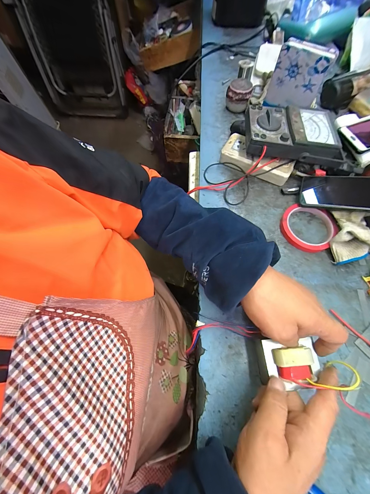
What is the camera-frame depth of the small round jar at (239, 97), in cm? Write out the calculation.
Edge pixels: (239, 78), (239, 113)
Physical span across the view ~ 8.9 cm
Span in pixels = 113 - 78 = 35 px
Focal length ~ 190 px
Distance from the camera = focal length * physical span / span in pixels = 190 * 8.9 / 35 = 48.3 cm
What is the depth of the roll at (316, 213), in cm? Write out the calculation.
Edge pixels: (281, 216), (332, 238)
Physical span across the view ~ 10.3 cm
Span in pixels = sqrt((332 - 281)**2 + (238 - 216)**2) = 56 px
Distance from the camera = focal length * physical span / span in pixels = 190 * 10.3 / 56 = 34.9 cm
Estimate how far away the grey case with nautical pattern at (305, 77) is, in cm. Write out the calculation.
Edge pixels: (306, 41), (283, 107)
Physical span across the view ~ 14.4 cm
Span in pixels = sqrt((306 - 283)**2 + (107 - 41)**2) = 70 px
Distance from the camera = focal length * physical span / span in pixels = 190 * 14.4 / 70 = 39.1 cm
